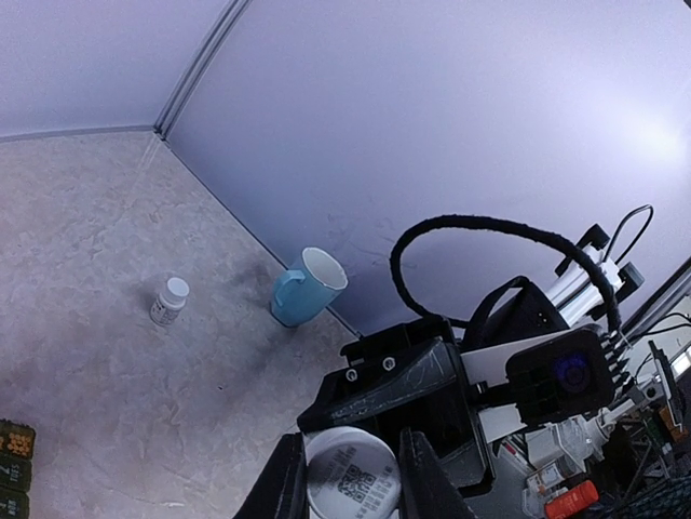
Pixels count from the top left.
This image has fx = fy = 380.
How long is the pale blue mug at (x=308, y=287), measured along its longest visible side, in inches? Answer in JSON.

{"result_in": 5.0}

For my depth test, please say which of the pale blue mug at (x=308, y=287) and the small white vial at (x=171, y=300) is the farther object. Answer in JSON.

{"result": "pale blue mug"}

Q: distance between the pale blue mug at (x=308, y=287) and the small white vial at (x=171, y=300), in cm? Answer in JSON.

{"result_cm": 19.3}

